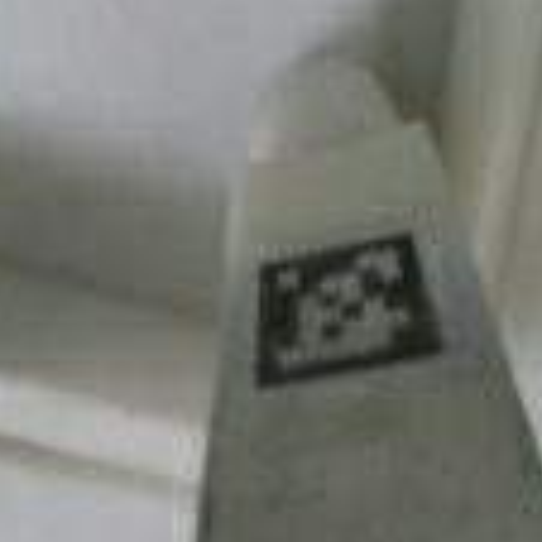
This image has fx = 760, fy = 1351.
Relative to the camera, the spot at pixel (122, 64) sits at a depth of 5.7 inches.
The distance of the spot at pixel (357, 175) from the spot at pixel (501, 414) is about 1.7 inches.
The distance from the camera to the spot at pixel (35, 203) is 5.9 inches.
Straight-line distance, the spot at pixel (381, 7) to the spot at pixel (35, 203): 2.8 inches.
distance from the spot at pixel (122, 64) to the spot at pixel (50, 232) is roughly 1.0 inches
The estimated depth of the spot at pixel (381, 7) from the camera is 5.6 inches.
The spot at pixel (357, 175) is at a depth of 4.3 inches.
